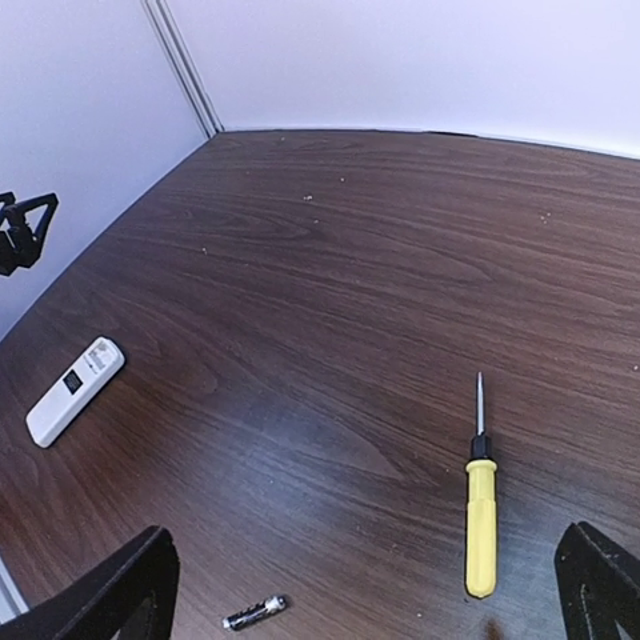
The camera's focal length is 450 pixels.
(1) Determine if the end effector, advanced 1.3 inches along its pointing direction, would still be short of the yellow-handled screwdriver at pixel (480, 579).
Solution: Yes
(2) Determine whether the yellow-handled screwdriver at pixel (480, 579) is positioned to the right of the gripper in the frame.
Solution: Yes
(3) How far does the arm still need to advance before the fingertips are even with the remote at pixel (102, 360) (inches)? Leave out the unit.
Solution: 11.7
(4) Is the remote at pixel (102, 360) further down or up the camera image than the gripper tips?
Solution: Up
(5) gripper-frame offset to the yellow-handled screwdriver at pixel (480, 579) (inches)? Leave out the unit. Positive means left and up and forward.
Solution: (-2.5, -5.0, 2.9)
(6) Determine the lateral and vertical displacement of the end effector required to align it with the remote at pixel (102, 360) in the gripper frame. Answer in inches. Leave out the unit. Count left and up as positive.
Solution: (10.6, -4.7)
